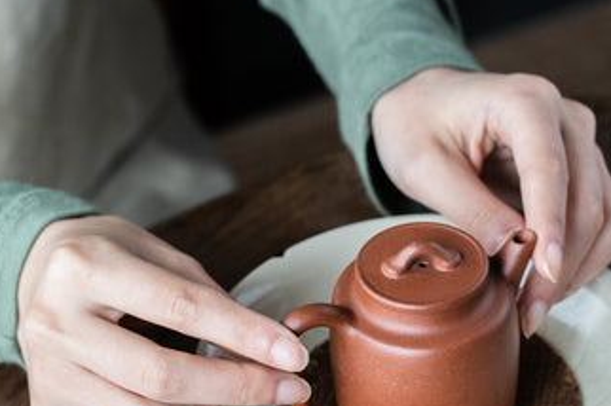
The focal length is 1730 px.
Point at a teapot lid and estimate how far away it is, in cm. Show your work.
Position in the image: (422, 264)
Endpoints: (357, 264), (486, 264)
Size in pixels = 486 - 357 = 129 px
Real size: about 5.8 cm
Depth = focal length * real size / size in pixels = 1730 * 5.8 / 129 = 77.8 cm
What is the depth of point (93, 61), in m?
1.181
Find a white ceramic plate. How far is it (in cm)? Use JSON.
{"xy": [568, 327], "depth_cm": 89.0}
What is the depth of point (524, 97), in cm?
87.6
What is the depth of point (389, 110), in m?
0.943
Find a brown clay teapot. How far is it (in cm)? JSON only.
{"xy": [422, 348], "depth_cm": 77.1}
